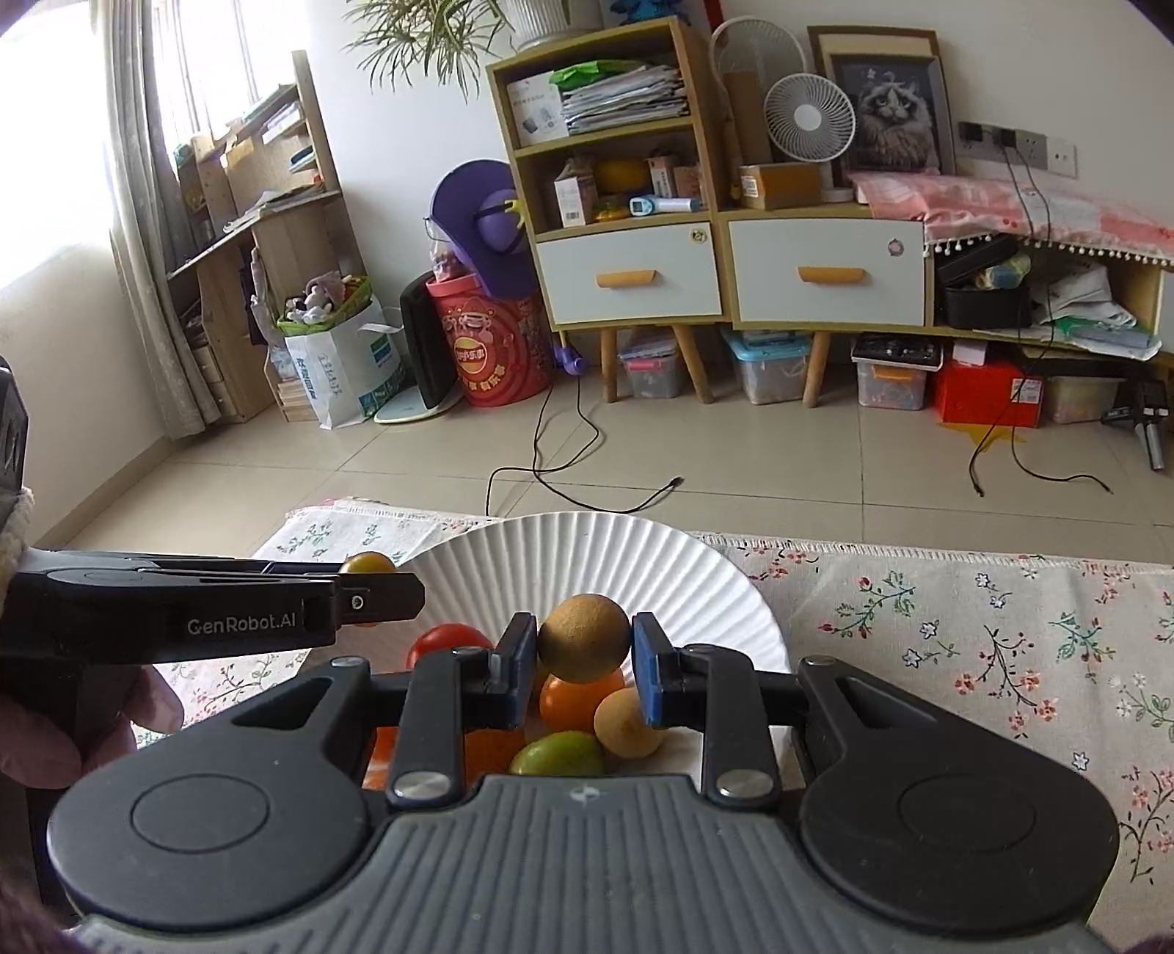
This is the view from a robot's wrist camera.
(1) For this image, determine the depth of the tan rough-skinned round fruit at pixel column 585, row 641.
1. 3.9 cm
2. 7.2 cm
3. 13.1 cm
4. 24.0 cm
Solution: 3.
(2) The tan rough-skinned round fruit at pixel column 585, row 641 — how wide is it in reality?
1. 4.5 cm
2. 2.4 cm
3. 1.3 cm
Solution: 2.
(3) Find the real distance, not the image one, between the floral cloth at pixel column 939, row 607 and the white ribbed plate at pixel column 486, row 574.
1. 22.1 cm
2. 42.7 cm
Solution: 1.
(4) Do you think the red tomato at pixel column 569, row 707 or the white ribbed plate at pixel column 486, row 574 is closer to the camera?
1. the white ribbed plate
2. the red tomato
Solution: 2.
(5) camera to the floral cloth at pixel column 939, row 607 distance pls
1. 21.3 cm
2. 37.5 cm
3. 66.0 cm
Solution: 1.
